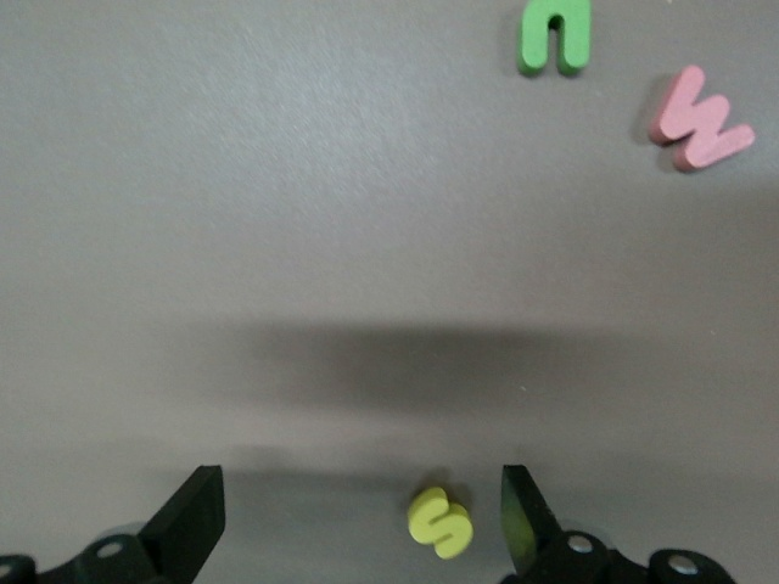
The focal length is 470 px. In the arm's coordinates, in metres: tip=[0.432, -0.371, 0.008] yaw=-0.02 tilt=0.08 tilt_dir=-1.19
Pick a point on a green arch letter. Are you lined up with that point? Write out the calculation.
Green arch letter: at (531, 51)
Going straight down, the gripper lands at: (365, 450)
Error right in the image ~ 0.060 m
Error up in the image ~ 0.143 m
Image right, in the arm's axes = (cos(yaw), sin(yaw)) = (cos(-0.02), sin(-0.02)) = (1.000, -0.020)
Image up, in the arm's axes = (-sin(yaw), cos(yaw)) = (0.020, 1.000)
Move = error right * image right + error up * image up = 0.060 * (1.000, -0.020) + 0.143 * (0.020, 1.000) = (0.063, 0.142) m
Target = tip + move = (0.432, -0.371) + (0.063, 0.142) = (0.495, -0.229) m
Distance to move = sqrt(0.063**2 + 0.142**2) = 0.155 m
Lined up (within 0.02 m)? 0.155 >= 0.02, so no
